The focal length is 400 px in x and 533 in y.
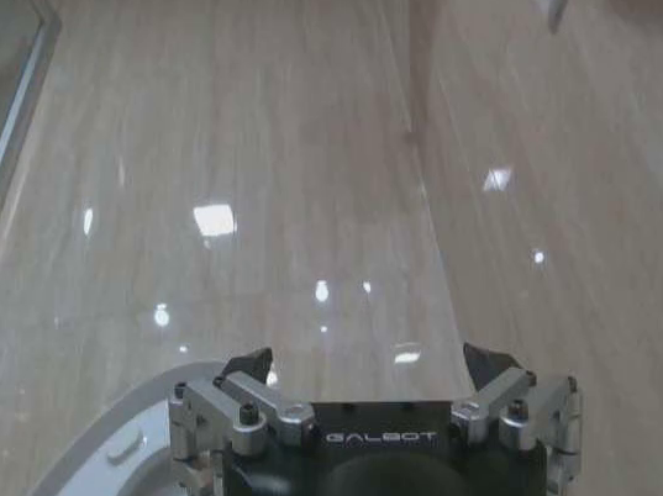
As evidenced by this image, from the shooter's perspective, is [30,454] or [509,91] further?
[30,454]

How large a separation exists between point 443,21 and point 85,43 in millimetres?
1050

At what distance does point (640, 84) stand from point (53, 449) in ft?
3.246

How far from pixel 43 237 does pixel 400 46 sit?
37.40 inches

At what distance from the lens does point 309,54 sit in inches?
45.66

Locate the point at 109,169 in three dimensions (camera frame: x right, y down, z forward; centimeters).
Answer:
(-55.2, -14.7, 102.0)

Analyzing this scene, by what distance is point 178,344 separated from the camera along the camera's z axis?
852mm

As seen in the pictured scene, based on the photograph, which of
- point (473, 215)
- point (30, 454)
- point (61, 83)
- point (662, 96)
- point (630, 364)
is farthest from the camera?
point (61, 83)

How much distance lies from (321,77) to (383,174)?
0.993ft

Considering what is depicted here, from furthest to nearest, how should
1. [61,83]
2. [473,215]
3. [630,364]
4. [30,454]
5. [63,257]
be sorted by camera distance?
1. [61,83]
2. [63,257]
3. [30,454]
4. [473,215]
5. [630,364]

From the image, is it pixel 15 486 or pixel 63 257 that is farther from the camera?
pixel 63 257

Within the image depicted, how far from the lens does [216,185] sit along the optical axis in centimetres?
99.5

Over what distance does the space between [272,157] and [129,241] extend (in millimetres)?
365

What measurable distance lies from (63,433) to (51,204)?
1.404 feet

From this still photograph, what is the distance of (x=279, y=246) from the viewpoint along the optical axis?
3.046 ft

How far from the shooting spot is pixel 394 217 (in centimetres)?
95.1

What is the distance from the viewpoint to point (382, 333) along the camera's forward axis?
852mm

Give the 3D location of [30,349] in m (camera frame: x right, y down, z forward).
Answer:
(-0.619, 0.157, 0.851)

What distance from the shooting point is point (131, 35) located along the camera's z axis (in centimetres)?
120.9

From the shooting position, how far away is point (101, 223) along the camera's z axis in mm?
962

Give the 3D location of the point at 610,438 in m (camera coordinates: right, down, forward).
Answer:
(0.287, 0.147, 0.389)

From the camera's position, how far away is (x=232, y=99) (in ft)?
3.609

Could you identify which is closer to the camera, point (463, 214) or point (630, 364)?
point (630, 364)
